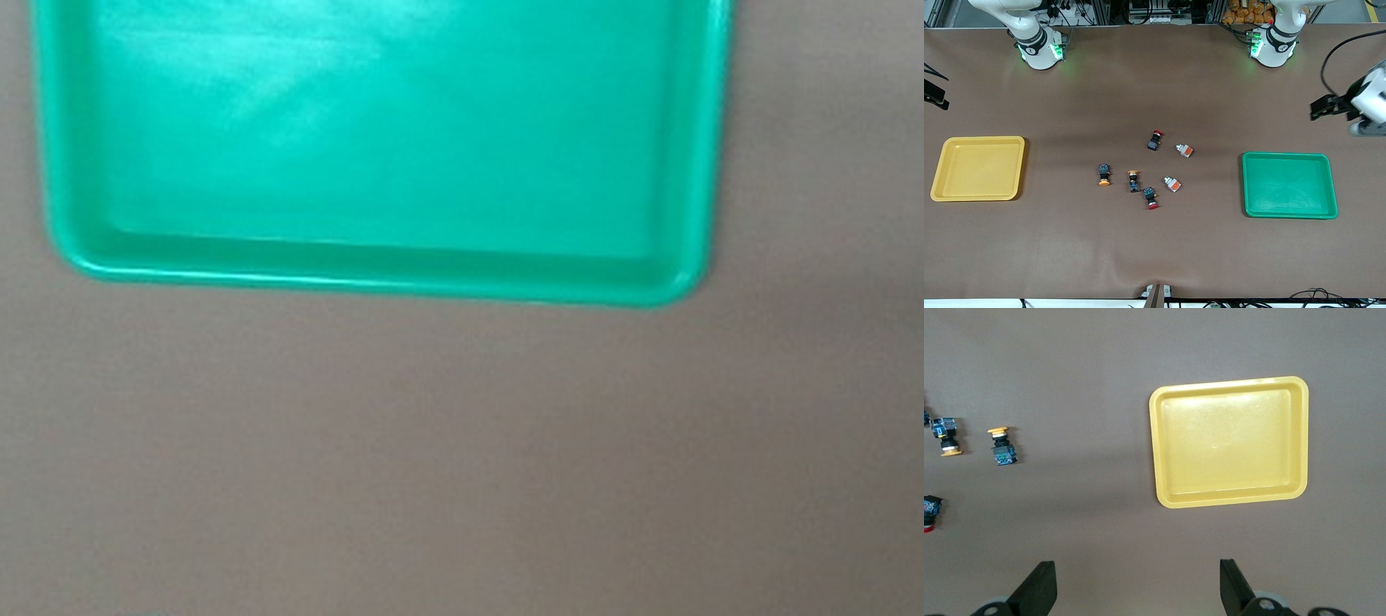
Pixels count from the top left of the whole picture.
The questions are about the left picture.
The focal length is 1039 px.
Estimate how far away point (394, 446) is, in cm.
58.8
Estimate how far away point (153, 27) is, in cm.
52.2
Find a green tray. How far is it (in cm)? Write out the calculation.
Location: (385, 22)
Opposite edges: (30, 9), (729, 46)
Span in the image = √((729 - 30)² + (46 - 9)²) = 700 px
Actual span ≈ 34.1 cm
Distance from the camera = focal length · actual span / span in the image = 1039 · 34.1 / 700 = 50.6 cm
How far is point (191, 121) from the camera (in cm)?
53.5
